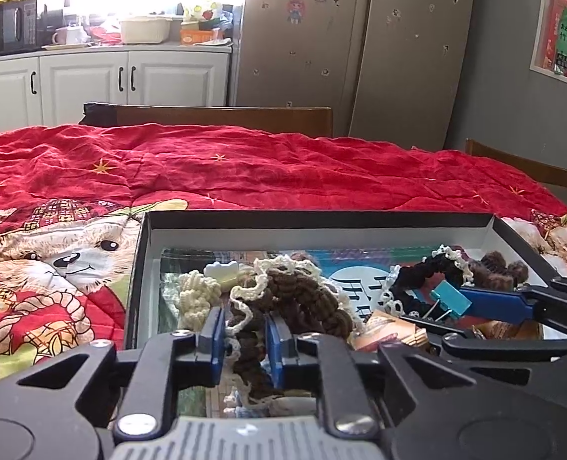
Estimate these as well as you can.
### Please tell me the depth of the red quilted teddy-bear cloth near (202,170) as seen from the camera.
38.7 centimeters

### Which one is less deep in the scene, the shallow black-walled cardboard box near (317,219) or the point at (535,304)?
The point at (535,304)

### Along the viewing direction, how far away is the point at (418,223)?
30.5 centimeters

### What's the depth to the point at (436,274)?
25.9 centimeters

### Checking: how far is the point at (105,85) from my camera right now?
145.3 centimeters

